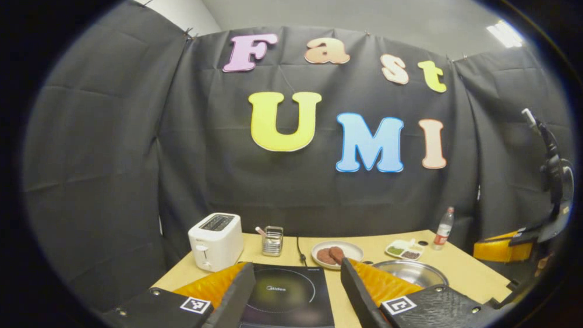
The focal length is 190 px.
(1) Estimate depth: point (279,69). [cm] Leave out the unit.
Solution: 88
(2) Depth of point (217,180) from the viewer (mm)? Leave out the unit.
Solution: 884
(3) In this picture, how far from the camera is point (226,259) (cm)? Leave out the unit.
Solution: 51
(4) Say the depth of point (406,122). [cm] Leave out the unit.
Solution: 87
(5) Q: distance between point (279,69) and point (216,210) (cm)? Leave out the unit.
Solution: 90
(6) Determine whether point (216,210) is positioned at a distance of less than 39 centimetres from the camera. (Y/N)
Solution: N
